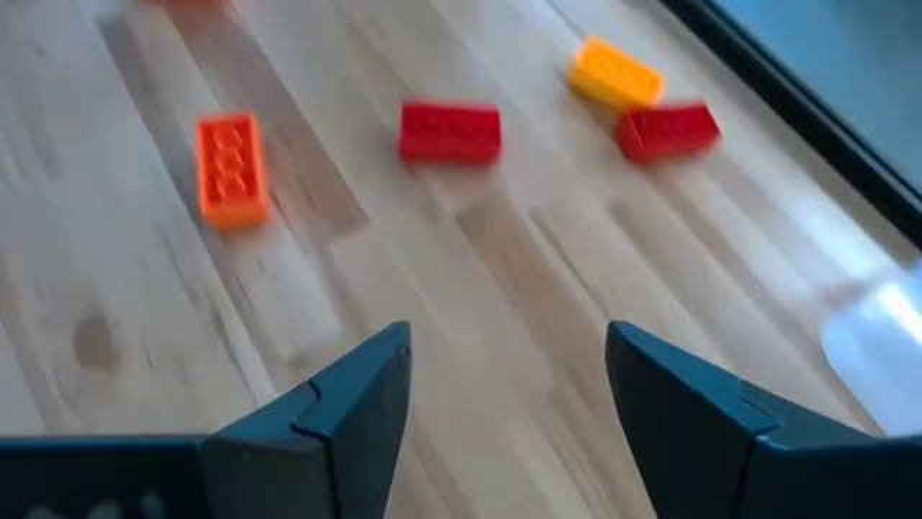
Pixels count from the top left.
Prompt: To bring the small orange block at [232, 175] to the red block at [450, 131], should the robot move it toward the left or the right side of the image?
Response: right

Prompt: Is the small orange block at [232, 175] broader than 0.014 m? True or false?
Response: true

Prompt: Does the width of the red block at [450, 131] fall short of 0.05 m? True or false?
Response: true

